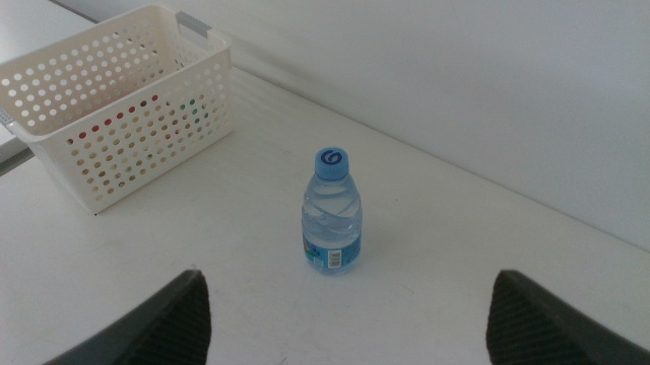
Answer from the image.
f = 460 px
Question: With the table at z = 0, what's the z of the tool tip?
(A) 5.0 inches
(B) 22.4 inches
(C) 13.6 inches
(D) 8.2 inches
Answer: (C) 13.6 inches

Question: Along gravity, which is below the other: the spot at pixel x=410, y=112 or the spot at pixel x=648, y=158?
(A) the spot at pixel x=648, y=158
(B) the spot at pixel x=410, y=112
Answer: (B) the spot at pixel x=410, y=112

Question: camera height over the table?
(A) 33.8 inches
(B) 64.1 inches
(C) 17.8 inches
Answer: (C) 17.8 inches

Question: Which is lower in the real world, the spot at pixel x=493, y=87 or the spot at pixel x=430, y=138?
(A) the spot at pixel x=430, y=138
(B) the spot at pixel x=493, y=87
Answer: (A) the spot at pixel x=430, y=138

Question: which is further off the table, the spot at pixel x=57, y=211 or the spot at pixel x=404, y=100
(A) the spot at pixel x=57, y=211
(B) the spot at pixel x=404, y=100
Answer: (B) the spot at pixel x=404, y=100

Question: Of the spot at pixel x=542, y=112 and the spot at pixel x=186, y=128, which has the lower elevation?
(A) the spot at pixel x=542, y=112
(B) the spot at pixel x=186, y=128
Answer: (B) the spot at pixel x=186, y=128

